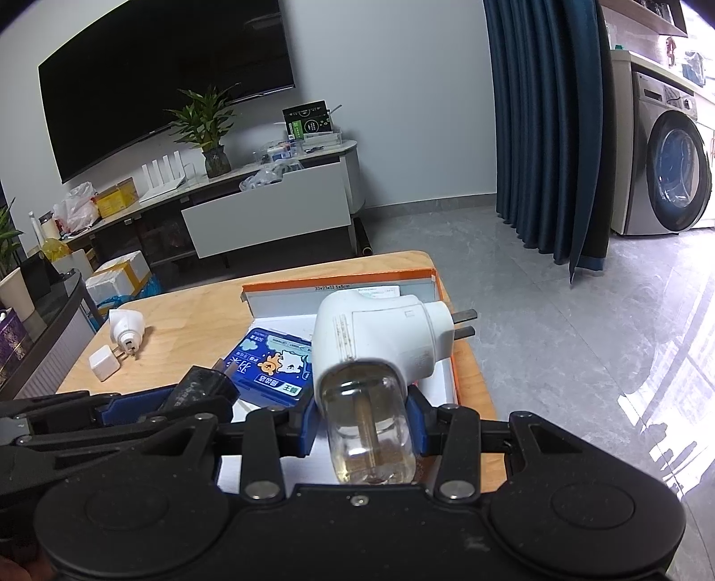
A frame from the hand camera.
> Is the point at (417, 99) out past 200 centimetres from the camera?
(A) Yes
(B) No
B
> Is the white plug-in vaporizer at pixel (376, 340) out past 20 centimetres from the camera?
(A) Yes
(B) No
B
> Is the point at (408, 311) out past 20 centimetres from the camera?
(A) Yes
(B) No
B
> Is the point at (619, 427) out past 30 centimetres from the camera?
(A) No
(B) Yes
B
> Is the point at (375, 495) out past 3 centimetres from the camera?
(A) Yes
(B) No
A
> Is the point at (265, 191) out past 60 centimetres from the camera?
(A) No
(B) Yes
B
